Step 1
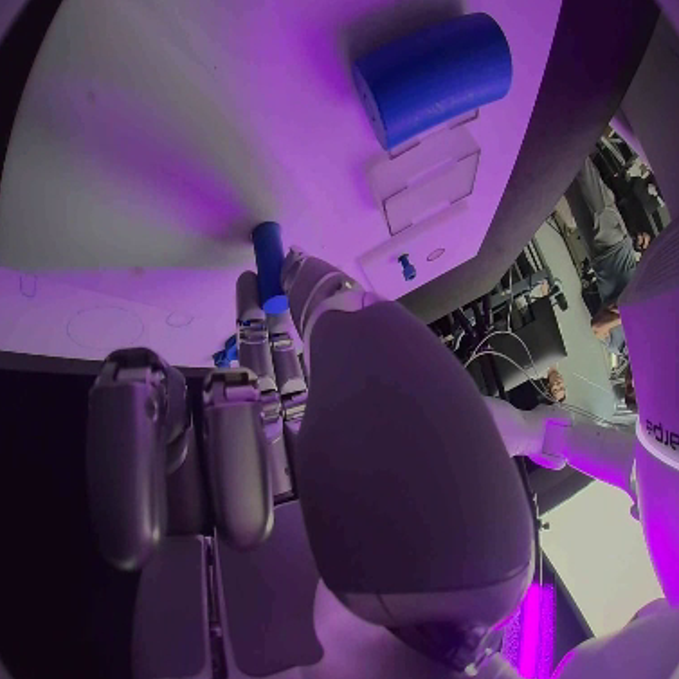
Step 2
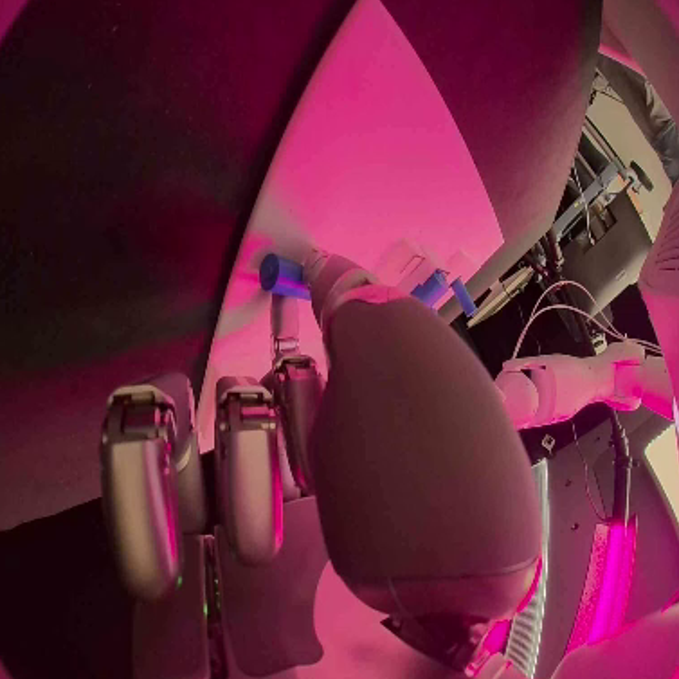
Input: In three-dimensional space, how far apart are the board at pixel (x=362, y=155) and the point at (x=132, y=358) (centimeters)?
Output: 14.1
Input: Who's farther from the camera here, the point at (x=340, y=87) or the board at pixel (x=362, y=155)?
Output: board at pixel (x=362, y=155)
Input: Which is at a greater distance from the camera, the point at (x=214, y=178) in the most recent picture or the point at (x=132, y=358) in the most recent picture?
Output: point at (x=132, y=358) in the most recent picture
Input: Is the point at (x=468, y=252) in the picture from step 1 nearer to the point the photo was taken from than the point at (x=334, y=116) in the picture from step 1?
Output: no
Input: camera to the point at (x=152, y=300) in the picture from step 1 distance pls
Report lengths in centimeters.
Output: 14.1
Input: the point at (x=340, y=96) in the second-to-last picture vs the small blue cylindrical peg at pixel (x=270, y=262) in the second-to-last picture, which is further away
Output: small blue cylindrical peg at pixel (x=270, y=262) in the second-to-last picture
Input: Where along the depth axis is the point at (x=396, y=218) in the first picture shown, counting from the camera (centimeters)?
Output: 15.3
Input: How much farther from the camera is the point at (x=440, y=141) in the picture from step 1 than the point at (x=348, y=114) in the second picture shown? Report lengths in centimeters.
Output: 3.8
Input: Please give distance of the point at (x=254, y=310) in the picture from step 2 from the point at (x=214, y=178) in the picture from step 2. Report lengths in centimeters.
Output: 6.9
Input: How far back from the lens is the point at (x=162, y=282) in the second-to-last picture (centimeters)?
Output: 13.4
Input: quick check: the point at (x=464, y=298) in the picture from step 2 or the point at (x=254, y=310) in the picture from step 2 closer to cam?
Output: point at (x=254, y=310) in the picture from step 2
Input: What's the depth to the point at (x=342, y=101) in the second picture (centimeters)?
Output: 6.8
